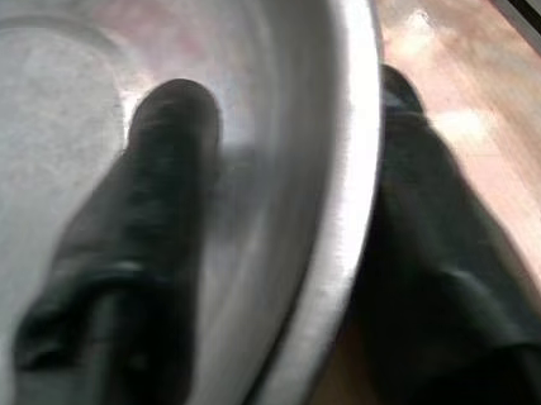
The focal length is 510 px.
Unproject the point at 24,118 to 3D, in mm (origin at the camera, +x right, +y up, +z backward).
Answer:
(-61, 21, -121)

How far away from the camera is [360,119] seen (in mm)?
64

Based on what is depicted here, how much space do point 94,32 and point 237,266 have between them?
0.075 meters

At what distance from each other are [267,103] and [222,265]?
0.033 metres

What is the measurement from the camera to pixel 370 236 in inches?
2.41

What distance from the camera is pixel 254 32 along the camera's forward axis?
10.4cm

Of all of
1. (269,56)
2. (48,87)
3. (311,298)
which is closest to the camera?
(311,298)

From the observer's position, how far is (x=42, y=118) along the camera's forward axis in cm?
12.1

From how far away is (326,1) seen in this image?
0.075 meters

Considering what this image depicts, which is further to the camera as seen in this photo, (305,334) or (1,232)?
(1,232)

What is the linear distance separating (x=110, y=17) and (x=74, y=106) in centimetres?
2.5

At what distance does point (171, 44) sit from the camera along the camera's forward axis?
117mm

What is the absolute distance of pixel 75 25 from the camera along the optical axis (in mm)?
128

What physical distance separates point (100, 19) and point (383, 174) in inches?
3.78

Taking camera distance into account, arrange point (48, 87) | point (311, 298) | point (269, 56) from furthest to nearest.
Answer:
point (48, 87)
point (269, 56)
point (311, 298)

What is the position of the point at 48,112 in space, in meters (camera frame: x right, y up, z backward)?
(-0.055, 0.022, -0.121)

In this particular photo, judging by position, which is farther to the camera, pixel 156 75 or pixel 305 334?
pixel 156 75

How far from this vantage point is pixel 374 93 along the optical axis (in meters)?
0.066

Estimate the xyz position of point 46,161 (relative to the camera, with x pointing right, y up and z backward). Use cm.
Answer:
(-5.3, 1.0, -11.7)

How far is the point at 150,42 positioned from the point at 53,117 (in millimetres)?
30

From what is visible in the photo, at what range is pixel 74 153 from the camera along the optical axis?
0.383 ft

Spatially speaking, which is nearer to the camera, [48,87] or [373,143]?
[373,143]
